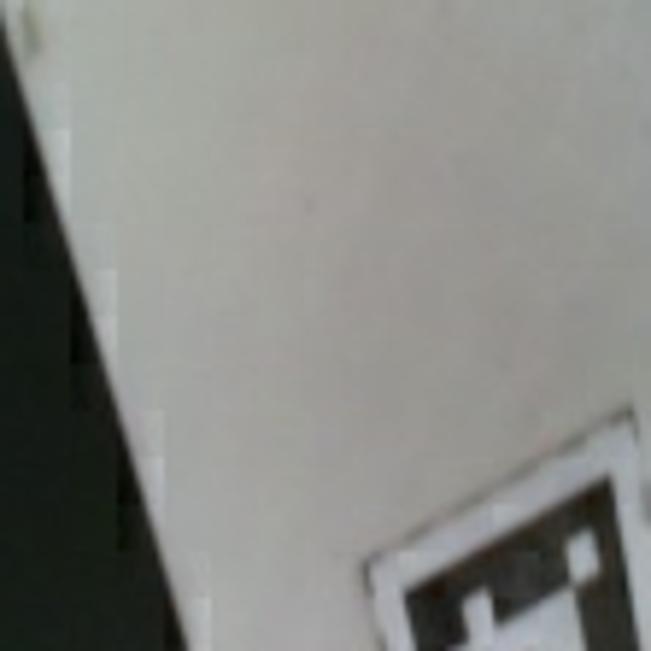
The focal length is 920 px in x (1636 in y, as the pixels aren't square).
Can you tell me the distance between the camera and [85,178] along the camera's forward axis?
7.9cm

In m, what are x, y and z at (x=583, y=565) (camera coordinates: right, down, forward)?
(0.023, 0.012, 0.081)

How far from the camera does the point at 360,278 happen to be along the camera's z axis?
0.257 ft

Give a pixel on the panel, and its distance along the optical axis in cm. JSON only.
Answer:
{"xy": [348, 284], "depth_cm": 7.8}

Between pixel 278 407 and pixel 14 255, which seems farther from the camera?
pixel 14 255

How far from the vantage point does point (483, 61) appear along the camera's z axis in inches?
2.92

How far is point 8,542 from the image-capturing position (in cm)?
29.3

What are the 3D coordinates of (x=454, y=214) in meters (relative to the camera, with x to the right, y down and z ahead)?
(0.011, -0.005, 0.077)

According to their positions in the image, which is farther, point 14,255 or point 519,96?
point 14,255

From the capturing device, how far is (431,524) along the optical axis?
82 mm

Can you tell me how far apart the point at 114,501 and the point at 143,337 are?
0.21 meters

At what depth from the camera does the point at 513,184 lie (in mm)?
76

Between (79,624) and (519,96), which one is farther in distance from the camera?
(79,624)

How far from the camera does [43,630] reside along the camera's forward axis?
11.72 inches

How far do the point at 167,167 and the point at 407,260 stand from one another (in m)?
0.02

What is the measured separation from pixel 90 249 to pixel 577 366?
1.62 inches

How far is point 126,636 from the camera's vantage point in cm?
29.4

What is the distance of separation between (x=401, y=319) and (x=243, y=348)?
1.4 centimetres
